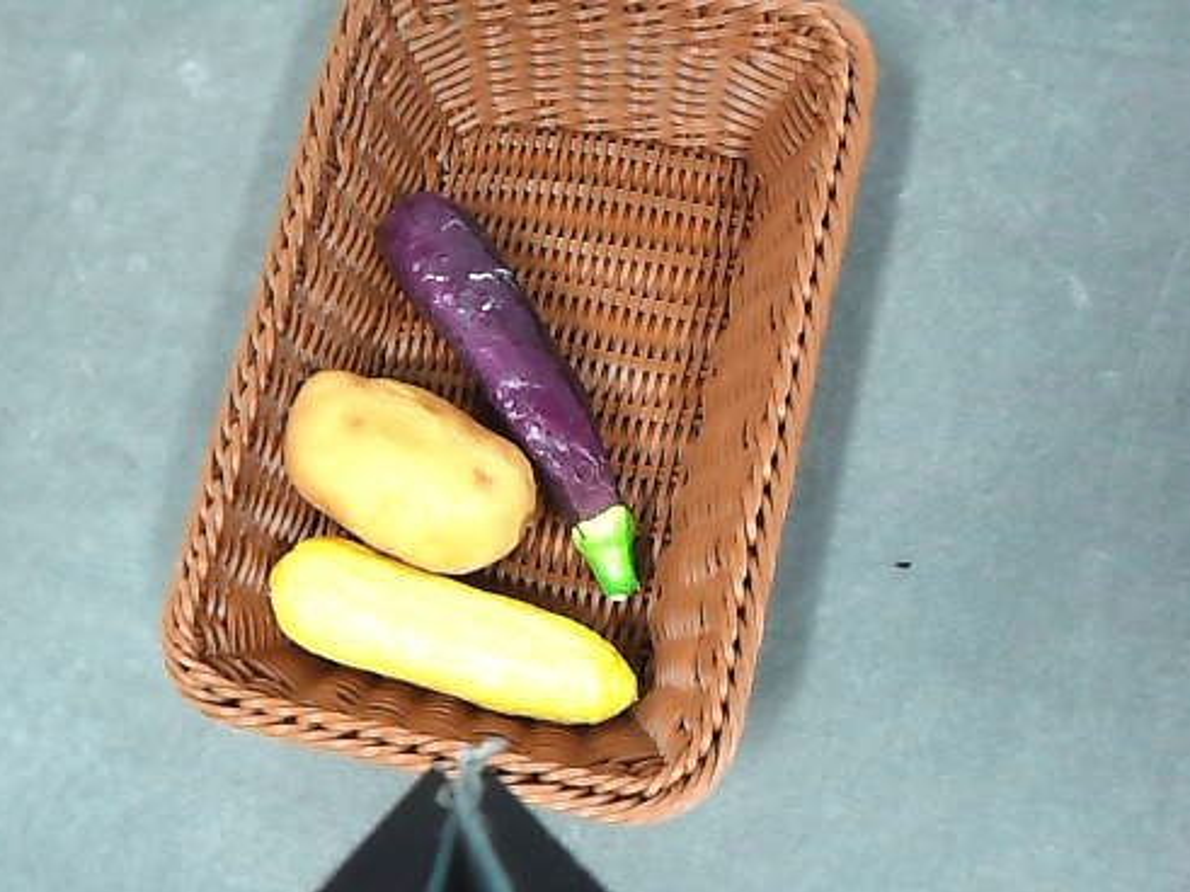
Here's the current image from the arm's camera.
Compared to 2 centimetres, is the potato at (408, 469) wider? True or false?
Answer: True
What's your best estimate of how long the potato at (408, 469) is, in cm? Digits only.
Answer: 9.0
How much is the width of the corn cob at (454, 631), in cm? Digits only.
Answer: 3.8
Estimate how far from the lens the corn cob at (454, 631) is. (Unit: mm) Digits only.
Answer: 365
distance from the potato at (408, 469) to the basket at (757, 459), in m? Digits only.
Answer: 0.113
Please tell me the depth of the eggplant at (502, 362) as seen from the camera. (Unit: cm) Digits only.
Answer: 38.0
